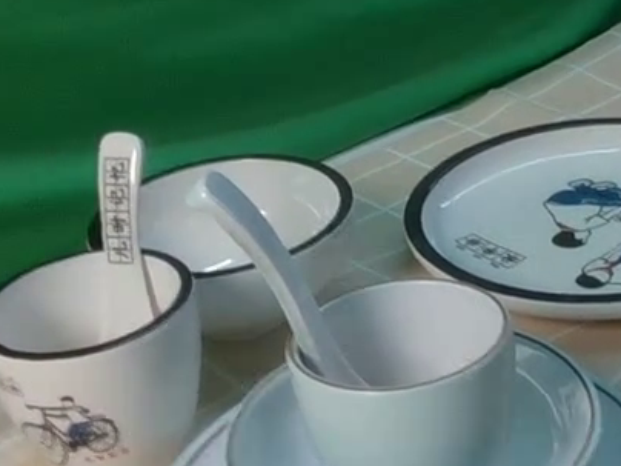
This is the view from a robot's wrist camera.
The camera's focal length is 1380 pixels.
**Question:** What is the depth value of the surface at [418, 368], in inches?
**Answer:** 18.4

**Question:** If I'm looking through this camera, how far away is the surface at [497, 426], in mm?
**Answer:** 438

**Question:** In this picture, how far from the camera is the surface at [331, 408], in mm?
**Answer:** 430

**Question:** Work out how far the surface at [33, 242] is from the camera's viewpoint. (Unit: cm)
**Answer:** 70.8

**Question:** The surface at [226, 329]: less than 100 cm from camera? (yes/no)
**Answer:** Yes.

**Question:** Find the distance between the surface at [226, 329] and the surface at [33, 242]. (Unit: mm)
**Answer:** 147

